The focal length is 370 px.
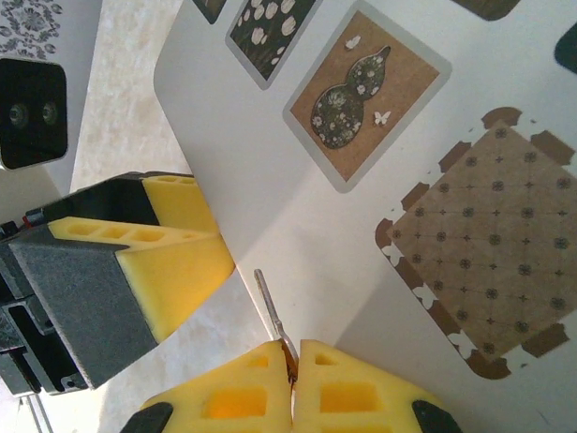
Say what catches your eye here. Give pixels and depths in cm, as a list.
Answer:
- thin silver key (270, 308): 10.8 cm

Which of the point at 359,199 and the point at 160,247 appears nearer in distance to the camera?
the point at 359,199

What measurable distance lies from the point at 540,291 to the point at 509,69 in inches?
1.62

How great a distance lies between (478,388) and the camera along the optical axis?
0.222 feet

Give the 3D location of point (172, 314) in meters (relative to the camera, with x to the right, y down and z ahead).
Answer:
(-0.039, 0.033, 0.123)

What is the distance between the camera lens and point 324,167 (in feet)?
0.33

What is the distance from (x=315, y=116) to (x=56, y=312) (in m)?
0.10

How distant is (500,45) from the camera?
2.78 inches

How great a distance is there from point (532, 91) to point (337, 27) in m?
0.06

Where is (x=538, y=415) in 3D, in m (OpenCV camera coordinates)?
(0.042, 0.033, 0.061)

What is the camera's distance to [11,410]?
615 mm

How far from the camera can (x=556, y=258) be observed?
6.1 centimetres

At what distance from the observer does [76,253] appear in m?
0.11

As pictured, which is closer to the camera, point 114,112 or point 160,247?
point 160,247

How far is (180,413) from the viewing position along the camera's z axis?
0.195ft

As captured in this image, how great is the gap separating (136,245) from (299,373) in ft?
0.24

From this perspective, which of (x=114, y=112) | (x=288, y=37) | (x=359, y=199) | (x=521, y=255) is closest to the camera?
(x=521, y=255)

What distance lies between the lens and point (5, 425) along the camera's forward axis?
24.16 inches
